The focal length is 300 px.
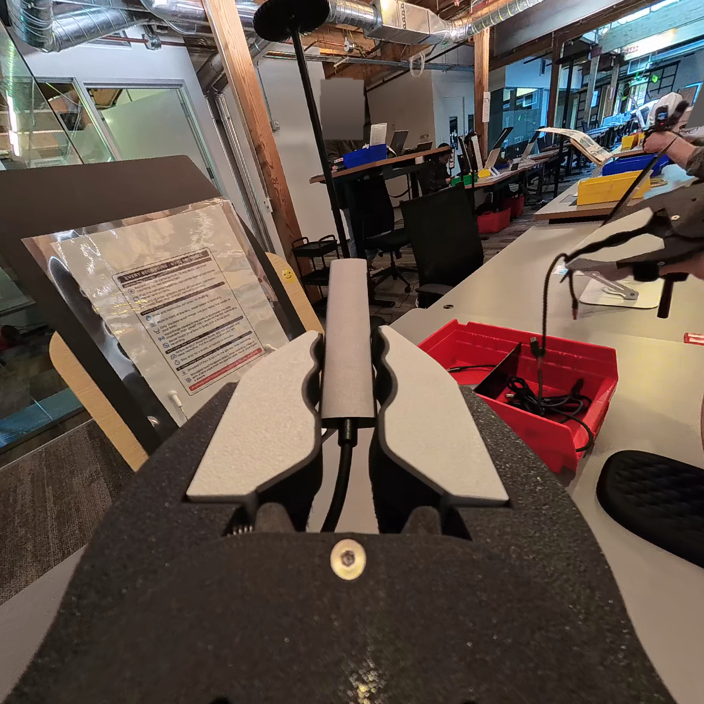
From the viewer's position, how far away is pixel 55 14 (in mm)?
2161

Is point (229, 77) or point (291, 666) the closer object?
point (291, 666)

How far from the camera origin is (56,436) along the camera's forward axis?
2.15 m

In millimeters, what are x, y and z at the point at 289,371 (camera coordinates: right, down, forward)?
(-21, 6, 99)

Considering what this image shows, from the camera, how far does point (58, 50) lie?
224.2cm

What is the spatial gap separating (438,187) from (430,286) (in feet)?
9.82

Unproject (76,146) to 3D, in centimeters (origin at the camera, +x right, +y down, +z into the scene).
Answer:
(-280.6, -209.6, 301.2)

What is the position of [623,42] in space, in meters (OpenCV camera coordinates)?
(4.458, -5.078, 4.843)

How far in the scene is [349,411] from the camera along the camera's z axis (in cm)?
10.9

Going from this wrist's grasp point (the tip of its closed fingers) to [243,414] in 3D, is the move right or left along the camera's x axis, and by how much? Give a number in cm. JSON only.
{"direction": "left", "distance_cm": 2.9}

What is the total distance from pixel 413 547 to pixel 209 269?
46.8cm

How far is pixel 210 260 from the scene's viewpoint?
0.44 metres

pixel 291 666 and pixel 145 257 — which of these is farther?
pixel 145 257

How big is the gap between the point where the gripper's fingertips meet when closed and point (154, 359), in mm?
355

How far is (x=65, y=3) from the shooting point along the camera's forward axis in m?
2.20

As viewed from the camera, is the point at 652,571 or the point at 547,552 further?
the point at 652,571

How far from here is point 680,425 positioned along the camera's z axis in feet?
1.46

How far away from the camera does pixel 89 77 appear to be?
2.69 m

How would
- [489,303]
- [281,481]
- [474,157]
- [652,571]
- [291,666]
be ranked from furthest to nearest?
[474,157] → [489,303] → [652,571] → [281,481] → [291,666]

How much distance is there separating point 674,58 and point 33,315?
1103.3 cm

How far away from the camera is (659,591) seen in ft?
0.97

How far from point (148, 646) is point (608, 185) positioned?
218.9 cm

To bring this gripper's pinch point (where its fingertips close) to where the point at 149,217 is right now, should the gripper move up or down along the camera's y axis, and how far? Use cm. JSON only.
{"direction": "up", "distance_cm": 17.2}

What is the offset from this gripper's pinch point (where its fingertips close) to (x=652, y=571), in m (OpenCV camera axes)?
(0.317, 0.240, 0.167)

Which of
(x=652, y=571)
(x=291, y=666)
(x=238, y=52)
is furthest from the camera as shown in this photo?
(x=238, y=52)

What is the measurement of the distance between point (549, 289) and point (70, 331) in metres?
1.19

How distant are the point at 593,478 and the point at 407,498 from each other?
483 millimetres
